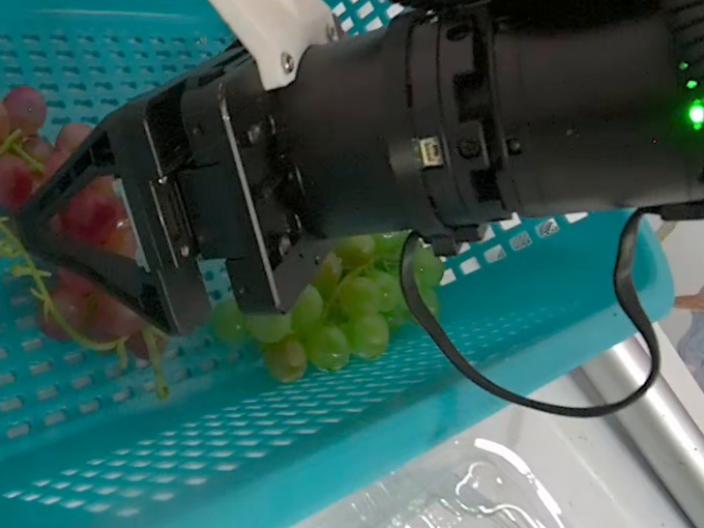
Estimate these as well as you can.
Now determine: the spot at (x=649, y=452) or the spot at (x=514, y=463), which is farther from the camera? Use a full sentence.
From the camera's viewpoint, the farther of the spot at (x=649, y=452) and the spot at (x=514, y=463) is the spot at (x=649, y=452).
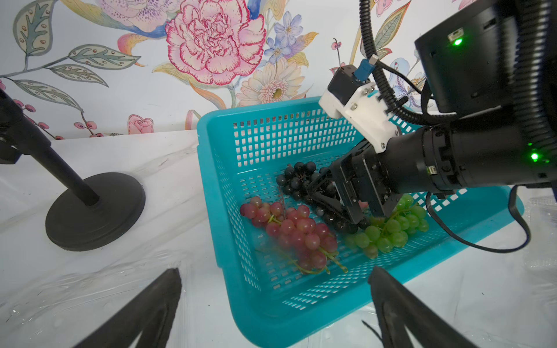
Now determine: the spot at (x=380, y=314) or the spot at (x=83, y=120), which is farther from the camera? Use a full sentence.
From the camera's viewpoint, the farther of the spot at (x=380, y=314) and the spot at (x=83, y=120) is the spot at (x=83, y=120).
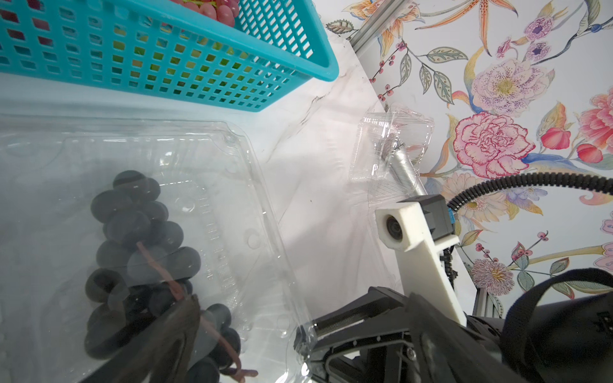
Now determine: the spot at (x=83, y=268) or the spot at (x=311, y=197), which is farther from the camera? Use a full sentence.
From the camera's viewpoint, the farther of the spot at (x=83, y=268) and the spot at (x=311, y=197) is the spot at (x=311, y=197).
